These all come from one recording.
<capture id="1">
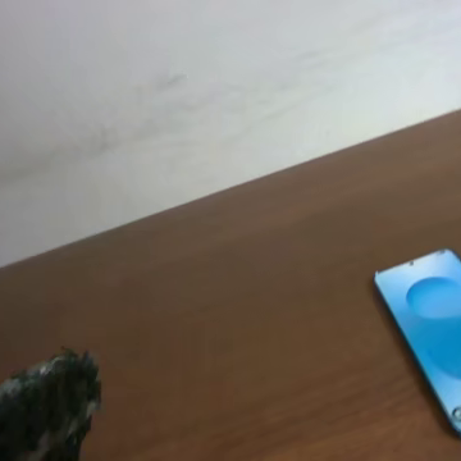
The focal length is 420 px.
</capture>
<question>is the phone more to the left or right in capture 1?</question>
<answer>right</answer>
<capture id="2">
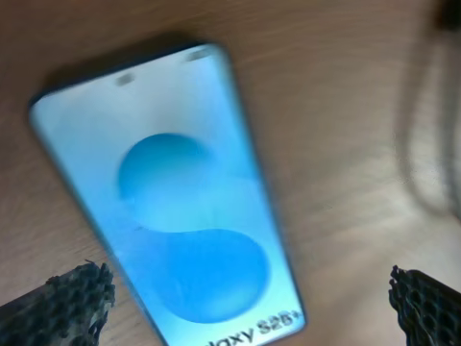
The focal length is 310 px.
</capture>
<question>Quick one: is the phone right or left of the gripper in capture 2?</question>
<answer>left</answer>
